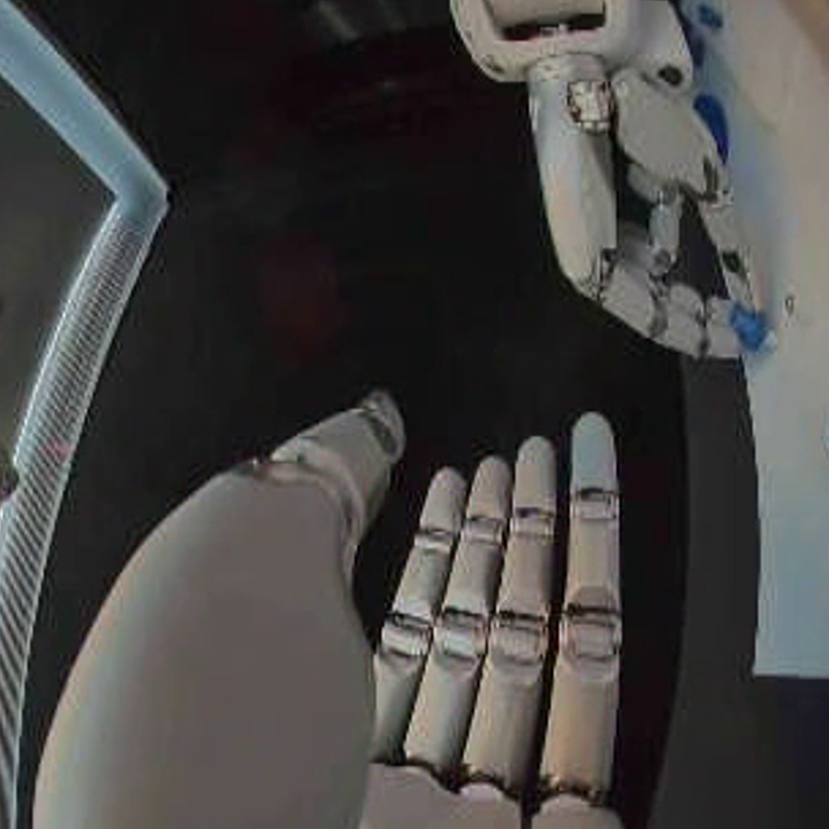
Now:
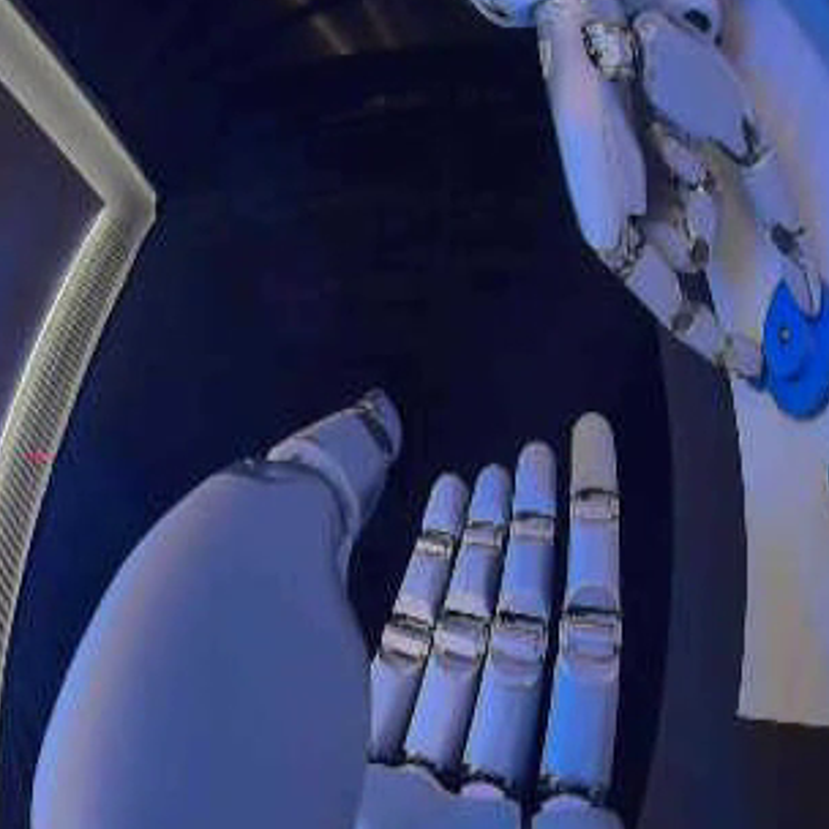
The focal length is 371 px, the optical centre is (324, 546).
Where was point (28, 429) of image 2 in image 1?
[47, 423]
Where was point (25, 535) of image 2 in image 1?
[47, 530]
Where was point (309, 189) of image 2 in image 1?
[321, 175]
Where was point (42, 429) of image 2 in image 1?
[61, 423]
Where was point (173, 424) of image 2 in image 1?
[193, 411]
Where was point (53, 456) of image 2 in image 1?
[72, 450]
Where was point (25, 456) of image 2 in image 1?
[45, 451]
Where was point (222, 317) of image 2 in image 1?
[238, 305]
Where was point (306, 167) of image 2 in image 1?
[318, 154]
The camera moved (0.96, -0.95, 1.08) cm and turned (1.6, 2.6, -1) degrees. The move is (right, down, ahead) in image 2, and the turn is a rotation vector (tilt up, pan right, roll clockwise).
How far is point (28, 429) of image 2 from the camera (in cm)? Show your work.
Match in image 1: (47, 423)
Lens distortion: too large to triangulate
Depth by eye ~ 103.2 cm
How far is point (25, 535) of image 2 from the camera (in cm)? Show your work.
Match in image 1: (47, 530)
Lens distortion: too large to triangulate
Depth by eye ~ 102.5 cm
